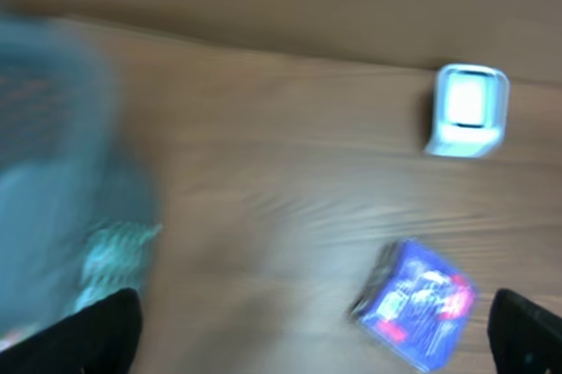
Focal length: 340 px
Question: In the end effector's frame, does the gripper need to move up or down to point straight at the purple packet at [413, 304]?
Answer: down

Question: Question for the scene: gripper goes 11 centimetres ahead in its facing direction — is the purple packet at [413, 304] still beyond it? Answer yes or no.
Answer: yes

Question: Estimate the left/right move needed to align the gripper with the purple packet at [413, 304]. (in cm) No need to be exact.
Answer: right by 13 centimetres

